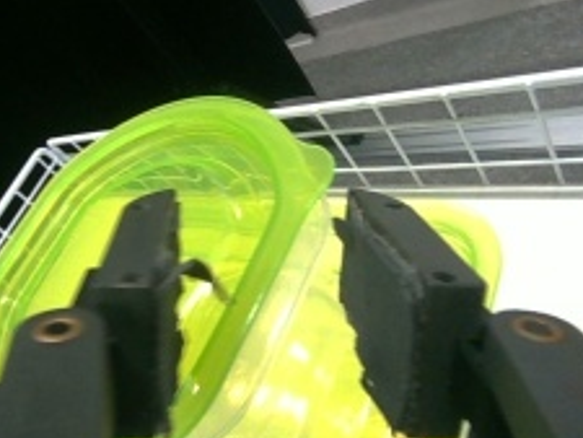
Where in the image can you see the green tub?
(237, 322)

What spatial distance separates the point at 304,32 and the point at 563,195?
6.170 ft

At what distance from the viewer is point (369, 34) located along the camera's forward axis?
5.894 feet

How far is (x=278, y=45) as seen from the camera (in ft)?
4.42

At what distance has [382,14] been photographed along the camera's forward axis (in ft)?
6.00

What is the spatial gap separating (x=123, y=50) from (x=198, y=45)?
0.19m

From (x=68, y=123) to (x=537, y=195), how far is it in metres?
1.24

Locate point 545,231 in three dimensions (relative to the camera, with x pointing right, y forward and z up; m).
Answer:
(0.085, 0.205, -0.004)

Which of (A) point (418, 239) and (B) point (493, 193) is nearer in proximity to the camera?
(A) point (418, 239)

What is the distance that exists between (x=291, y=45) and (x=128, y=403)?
2.01 meters

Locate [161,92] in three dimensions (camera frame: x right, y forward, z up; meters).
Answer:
(-0.344, 1.448, 0.336)

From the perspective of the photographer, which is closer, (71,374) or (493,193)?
(71,374)

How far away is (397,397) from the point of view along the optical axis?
83mm

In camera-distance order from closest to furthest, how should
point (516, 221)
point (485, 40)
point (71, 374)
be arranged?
point (71, 374)
point (516, 221)
point (485, 40)

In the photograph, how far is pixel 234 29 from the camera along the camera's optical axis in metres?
1.31

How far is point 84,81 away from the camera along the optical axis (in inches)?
50.67

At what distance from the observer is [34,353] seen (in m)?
0.06

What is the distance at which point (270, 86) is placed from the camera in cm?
143.5
